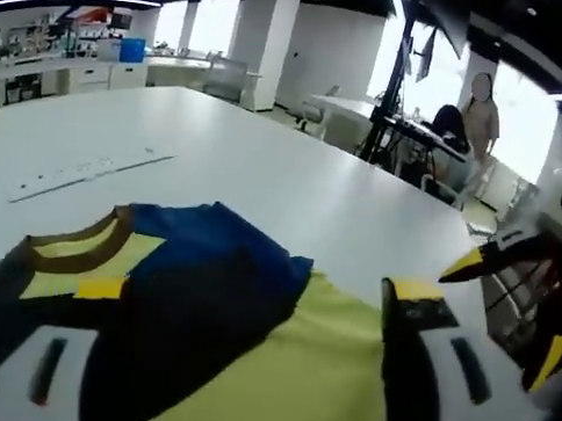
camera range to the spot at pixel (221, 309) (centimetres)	19
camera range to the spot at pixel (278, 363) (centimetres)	16
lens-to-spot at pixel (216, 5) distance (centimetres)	413
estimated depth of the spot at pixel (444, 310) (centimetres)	8
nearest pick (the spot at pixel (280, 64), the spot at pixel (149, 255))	spot at pixel (149, 255)
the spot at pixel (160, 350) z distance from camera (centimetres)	14
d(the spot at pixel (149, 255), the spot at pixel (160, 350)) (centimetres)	10
